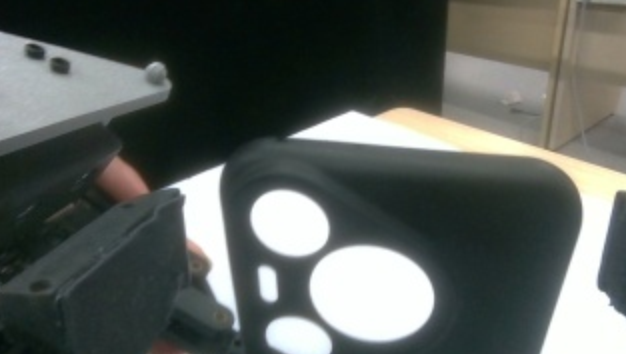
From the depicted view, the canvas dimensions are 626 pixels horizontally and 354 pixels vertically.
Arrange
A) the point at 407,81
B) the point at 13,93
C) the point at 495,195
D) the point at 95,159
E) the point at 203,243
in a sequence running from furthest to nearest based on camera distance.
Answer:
the point at 407,81, the point at 203,243, the point at 95,159, the point at 13,93, the point at 495,195

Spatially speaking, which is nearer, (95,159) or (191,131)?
(95,159)

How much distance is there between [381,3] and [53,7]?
925 millimetres

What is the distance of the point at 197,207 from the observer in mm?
447

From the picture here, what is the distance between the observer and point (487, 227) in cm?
6.7

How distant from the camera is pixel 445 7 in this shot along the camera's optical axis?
1.291 metres

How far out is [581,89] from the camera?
1.497 meters

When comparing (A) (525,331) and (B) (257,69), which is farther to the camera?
(B) (257,69)

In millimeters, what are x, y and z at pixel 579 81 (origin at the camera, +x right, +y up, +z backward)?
(964, 348, -1488)

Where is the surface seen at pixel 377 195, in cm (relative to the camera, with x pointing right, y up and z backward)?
(1.1, -0.3, -7.0)

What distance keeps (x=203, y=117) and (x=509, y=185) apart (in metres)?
1.278

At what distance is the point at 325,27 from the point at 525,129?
1.034 m

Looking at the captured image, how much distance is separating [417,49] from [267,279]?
4.787 ft

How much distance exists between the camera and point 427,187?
0.076m

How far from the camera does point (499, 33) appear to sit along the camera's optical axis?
1.650 metres

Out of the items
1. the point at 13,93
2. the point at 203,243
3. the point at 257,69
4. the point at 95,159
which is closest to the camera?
the point at 13,93

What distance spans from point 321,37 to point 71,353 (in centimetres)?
149.1

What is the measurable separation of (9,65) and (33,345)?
5.8cm

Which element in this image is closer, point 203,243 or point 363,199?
point 363,199

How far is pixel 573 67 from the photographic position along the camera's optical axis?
1481 millimetres

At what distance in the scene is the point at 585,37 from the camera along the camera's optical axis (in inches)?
55.26

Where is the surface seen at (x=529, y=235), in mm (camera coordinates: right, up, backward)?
(34, -9, -66)

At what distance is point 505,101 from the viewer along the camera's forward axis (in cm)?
208.9
